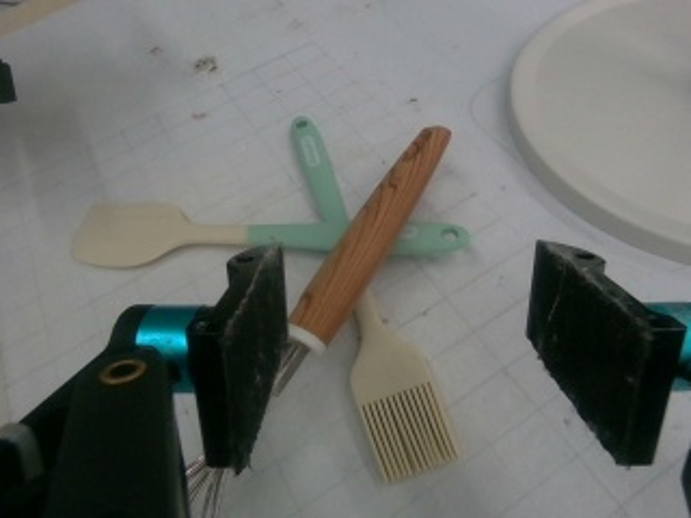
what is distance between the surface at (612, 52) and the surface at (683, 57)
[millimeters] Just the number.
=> 36
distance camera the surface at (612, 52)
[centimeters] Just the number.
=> 26.0
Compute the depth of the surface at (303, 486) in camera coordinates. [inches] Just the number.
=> 6.9
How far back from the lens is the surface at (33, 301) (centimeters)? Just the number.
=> 24.3
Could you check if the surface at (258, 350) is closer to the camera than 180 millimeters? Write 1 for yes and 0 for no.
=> 1
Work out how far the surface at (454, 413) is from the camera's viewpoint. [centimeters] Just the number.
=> 18.0
